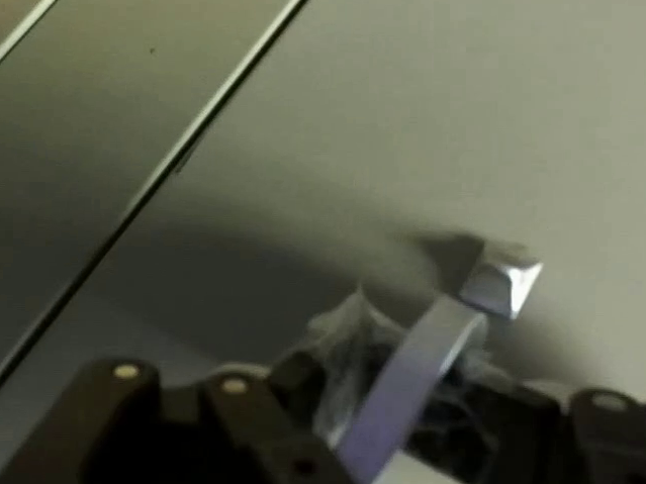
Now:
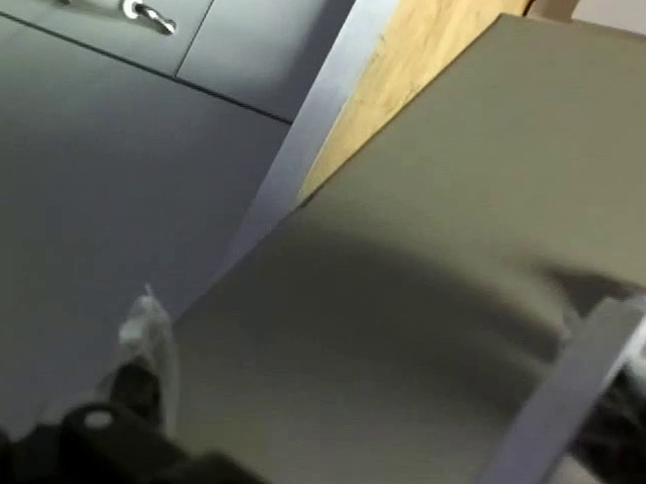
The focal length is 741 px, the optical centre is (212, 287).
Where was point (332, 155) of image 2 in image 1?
out of view
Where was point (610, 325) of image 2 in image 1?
moved
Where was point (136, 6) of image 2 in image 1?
out of view
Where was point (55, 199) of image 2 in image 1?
out of view
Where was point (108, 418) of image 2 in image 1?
on the gripper
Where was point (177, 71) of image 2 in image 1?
out of view
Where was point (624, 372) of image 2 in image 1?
on the gripper
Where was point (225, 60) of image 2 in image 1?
out of view
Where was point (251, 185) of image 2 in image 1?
out of view
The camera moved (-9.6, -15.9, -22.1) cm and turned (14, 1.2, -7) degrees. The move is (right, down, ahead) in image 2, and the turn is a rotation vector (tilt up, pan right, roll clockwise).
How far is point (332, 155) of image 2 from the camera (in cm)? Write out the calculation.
Match in image 1: out of view, so can't triangulate
Depth by eye ~ 43.7 cm
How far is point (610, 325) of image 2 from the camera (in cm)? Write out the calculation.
Match in image 1: it moved, so can't triangulate
Depth by eye ~ 14.7 cm
